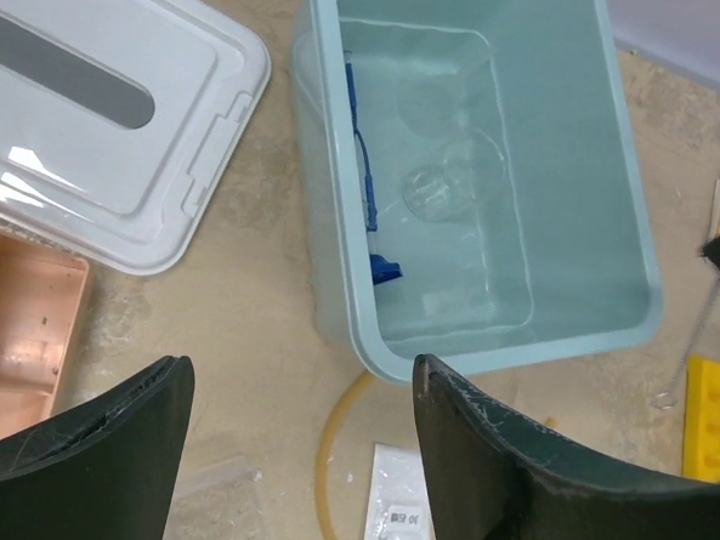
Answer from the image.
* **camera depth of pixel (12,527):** 0.060 m
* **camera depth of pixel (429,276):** 0.447 m
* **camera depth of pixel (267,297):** 0.394 m
